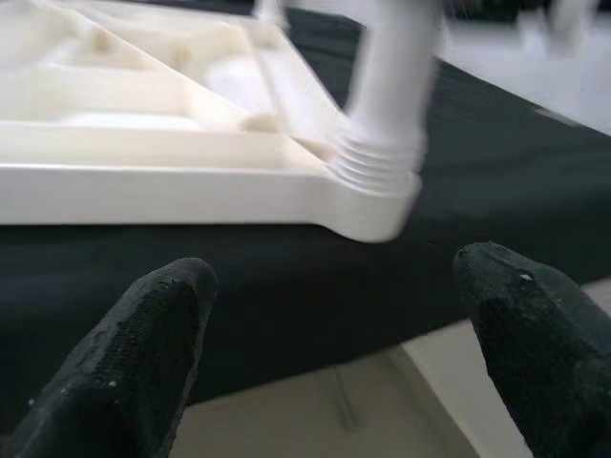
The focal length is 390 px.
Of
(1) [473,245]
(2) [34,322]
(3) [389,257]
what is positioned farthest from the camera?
(3) [389,257]

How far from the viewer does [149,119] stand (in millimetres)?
320

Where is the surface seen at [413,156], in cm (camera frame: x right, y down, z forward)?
(5.9, -4.1, 22.2)

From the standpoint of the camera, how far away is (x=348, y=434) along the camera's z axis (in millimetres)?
806

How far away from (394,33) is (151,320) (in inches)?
6.93

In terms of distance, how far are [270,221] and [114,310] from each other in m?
0.159

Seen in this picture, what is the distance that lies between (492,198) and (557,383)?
26.1cm

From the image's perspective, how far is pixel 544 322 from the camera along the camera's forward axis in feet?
0.214

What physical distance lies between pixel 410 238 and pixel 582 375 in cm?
18.7

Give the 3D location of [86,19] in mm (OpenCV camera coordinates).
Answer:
(-265, -246, 452)

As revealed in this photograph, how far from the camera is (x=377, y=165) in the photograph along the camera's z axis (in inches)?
8.60

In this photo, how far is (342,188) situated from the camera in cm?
22.4

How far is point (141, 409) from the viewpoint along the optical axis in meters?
0.061

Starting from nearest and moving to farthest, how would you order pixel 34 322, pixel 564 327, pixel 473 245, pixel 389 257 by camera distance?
pixel 564 327 < pixel 473 245 < pixel 34 322 < pixel 389 257

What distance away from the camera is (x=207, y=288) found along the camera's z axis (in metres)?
0.092

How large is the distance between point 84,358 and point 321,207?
17.5 centimetres

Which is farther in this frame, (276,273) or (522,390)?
(276,273)

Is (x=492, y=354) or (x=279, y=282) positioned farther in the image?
(x=279, y=282)

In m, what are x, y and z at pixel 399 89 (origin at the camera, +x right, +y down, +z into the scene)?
(0.046, -0.072, 0.199)

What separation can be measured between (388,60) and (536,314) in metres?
0.160

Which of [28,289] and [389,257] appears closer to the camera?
[28,289]

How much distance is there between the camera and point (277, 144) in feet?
0.823

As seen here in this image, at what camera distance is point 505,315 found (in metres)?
0.073
